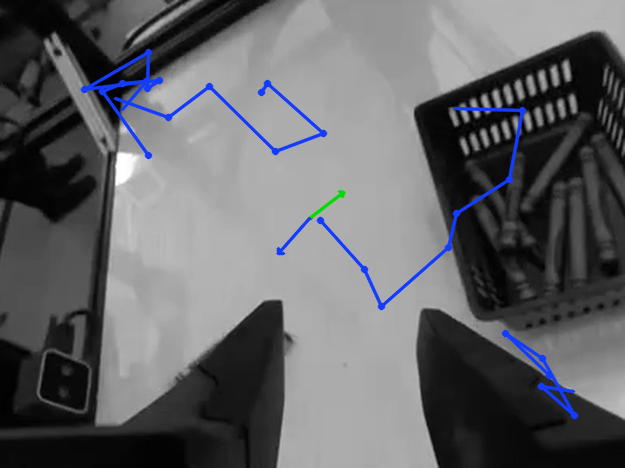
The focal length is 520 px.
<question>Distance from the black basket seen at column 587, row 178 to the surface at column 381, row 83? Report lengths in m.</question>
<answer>0.205 m</answer>
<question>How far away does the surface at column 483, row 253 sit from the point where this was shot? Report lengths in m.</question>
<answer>0.299 m</answer>
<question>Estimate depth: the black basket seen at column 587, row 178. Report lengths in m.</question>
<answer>0.299 m</answer>
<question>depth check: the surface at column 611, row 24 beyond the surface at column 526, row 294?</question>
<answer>yep</answer>
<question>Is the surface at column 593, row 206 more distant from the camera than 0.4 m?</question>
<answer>nope</answer>
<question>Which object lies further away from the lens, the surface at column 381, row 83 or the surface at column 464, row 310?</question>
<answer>the surface at column 381, row 83</answer>
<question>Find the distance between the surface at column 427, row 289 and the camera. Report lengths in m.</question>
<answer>0.321 m</answer>
